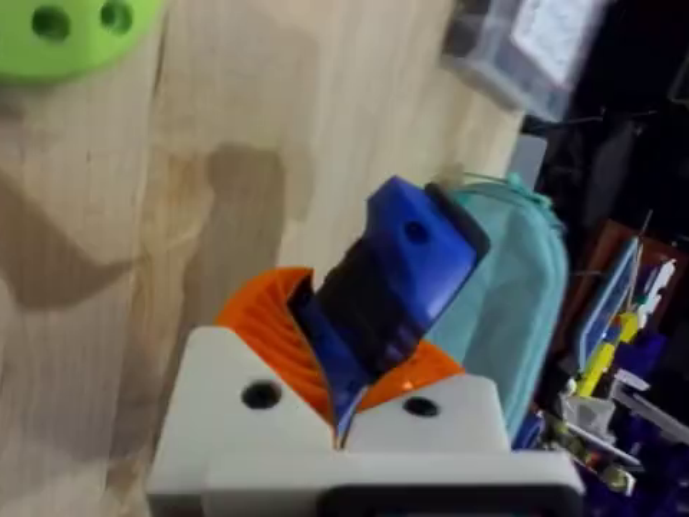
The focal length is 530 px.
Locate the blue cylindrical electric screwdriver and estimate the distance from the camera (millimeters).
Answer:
[395,287], 164 millimeters

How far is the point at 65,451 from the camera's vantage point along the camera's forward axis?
21.9cm

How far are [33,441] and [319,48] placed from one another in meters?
0.210

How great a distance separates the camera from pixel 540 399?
4.123ft

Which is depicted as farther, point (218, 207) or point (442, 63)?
point (442, 63)

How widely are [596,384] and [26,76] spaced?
1831 mm

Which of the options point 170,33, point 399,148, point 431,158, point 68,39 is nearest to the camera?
point 68,39

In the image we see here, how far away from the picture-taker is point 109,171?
0.191 m

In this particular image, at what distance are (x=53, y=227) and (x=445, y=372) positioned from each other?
5.64 inches

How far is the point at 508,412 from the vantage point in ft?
1.159

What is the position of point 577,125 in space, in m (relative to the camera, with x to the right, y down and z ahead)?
(1.040, -0.595, 2.383)

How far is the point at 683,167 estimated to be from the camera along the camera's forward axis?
2.308 meters

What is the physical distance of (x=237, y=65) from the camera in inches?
8.50

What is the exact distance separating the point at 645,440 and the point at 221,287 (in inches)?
132.85

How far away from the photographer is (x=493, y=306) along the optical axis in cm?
34.7

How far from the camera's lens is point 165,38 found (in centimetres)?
18.9

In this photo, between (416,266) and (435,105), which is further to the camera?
(435,105)

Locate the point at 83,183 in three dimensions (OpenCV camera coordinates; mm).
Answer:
(-94, -27, 185)
